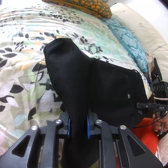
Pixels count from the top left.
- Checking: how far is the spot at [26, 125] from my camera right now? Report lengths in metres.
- 0.105m.
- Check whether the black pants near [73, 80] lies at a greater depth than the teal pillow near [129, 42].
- No.
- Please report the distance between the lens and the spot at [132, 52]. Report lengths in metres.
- 0.642m.
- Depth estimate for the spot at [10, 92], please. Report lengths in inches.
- 4.4in.
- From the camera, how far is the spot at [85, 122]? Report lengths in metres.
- 0.093m.
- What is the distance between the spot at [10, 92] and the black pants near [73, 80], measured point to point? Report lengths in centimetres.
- 13.7cm.
